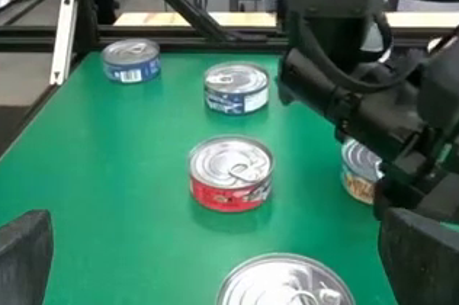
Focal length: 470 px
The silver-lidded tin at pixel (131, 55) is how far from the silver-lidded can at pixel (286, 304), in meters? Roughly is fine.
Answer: I get 0.50 meters.
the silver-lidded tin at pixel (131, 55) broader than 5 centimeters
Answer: Yes
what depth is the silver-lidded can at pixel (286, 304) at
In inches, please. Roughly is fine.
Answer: About 12 inches.
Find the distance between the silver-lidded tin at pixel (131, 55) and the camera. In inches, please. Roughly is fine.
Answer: Somewhere near 28 inches.
